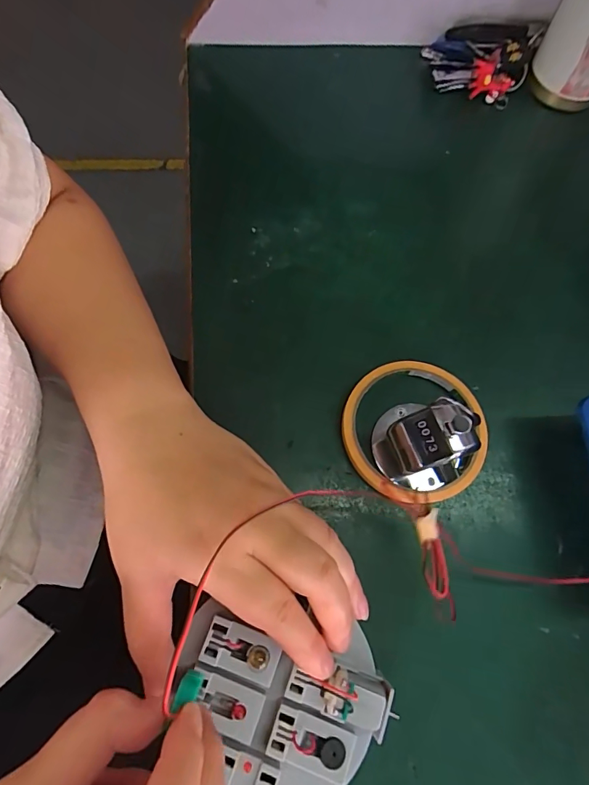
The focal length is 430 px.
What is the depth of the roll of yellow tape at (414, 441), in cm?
26.9
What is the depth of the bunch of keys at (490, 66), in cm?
36.2
